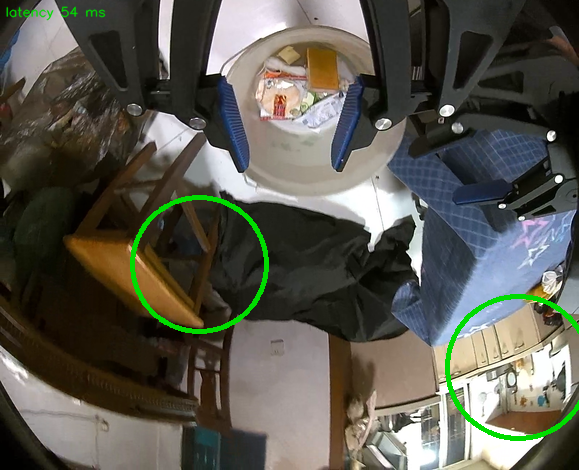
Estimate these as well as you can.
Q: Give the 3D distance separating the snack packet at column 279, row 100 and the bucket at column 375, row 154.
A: 22.4 centimeters
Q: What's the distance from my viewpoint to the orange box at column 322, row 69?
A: 33.4 centimeters
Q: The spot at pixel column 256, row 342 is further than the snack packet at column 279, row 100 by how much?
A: 87.2 centimeters
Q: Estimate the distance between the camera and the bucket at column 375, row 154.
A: 31.1 centimeters
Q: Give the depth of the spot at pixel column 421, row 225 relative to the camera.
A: 86.8 centimeters
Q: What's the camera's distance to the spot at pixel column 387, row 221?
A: 86.6 centimeters
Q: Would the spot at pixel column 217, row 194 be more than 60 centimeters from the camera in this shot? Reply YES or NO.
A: YES
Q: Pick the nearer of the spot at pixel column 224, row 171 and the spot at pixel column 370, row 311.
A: the spot at pixel column 224, row 171
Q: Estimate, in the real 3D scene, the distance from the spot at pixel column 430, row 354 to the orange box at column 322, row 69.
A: 148.0 centimeters
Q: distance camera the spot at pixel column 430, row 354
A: 97.3 centimeters
